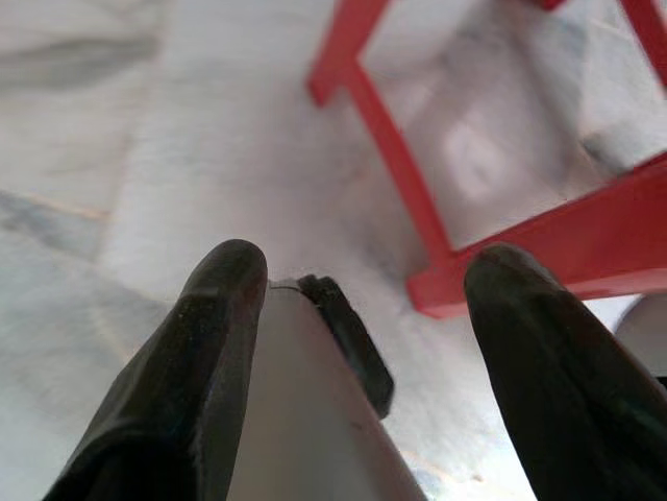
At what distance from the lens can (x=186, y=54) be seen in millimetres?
500

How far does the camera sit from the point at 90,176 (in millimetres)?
477

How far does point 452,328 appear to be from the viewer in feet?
1.677

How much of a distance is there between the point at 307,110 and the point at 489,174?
0.777ft

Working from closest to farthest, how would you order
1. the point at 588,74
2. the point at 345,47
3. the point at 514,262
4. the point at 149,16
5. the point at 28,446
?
the point at 514,262, the point at 345,47, the point at 28,446, the point at 149,16, the point at 588,74

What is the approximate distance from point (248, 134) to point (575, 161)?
1.366 feet

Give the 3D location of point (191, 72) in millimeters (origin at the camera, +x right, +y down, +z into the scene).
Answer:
(-170, -207, 499)

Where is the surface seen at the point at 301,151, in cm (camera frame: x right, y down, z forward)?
(-4.1, -11.5, 50.4)

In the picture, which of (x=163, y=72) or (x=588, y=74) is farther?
(x=588, y=74)

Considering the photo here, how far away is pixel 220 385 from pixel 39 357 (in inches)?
19.96

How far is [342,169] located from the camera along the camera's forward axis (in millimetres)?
507

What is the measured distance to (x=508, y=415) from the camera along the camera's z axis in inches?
3.14

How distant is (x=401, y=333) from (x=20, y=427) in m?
0.422

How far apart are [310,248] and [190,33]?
11.46 inches

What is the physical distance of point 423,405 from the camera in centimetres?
50.1

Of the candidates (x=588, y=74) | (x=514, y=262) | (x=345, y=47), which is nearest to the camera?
(x=514, y=262)

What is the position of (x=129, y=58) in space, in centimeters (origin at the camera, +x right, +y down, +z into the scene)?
(-24.0, -22.0, 49.2)

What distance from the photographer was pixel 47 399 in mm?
455

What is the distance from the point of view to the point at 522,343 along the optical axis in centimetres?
7.4

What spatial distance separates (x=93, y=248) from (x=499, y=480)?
543mm

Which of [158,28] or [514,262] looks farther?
[158,28]

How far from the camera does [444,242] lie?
1.272 ft
